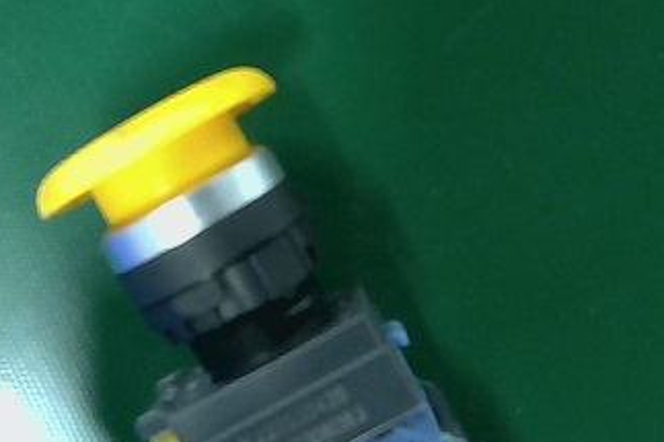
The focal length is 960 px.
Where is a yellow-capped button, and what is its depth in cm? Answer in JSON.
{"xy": [177, 142], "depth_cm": 13.8}
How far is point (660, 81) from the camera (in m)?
0.180
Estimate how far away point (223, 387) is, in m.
0.138
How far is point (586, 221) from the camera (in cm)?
18.2
